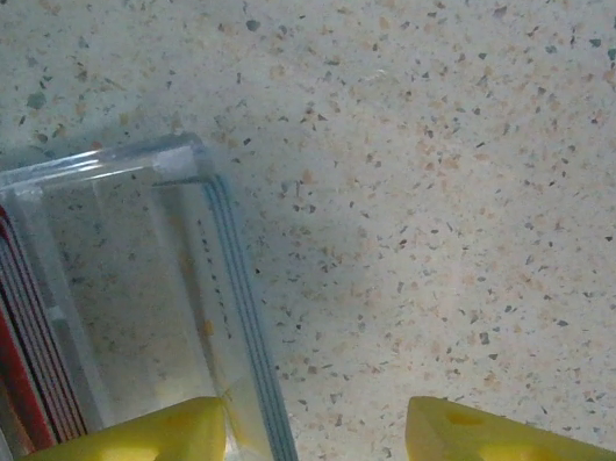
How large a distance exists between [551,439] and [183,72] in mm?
121

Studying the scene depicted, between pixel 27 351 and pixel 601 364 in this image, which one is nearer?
pixel 27 351

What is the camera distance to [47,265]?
130 millimetres

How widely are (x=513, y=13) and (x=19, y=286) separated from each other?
0.518 feet

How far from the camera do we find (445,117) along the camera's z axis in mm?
138

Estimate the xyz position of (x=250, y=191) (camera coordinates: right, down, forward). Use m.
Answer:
(-0.017, -0.012, 0.136)

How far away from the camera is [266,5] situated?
128mm

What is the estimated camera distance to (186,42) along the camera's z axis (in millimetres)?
127

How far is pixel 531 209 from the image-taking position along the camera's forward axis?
0.480ft

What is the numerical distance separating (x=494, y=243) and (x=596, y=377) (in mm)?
67

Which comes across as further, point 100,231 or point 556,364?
point 556,364

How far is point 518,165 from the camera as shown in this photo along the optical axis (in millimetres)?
143

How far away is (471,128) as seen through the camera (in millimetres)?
140

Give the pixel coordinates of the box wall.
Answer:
[226, 315]

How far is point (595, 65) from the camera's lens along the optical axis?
14.1 cm

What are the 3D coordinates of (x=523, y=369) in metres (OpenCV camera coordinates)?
(0.075, 0.049, 0.156)

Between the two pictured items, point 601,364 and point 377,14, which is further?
point 601,364

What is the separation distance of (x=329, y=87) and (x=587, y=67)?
3.17 inches
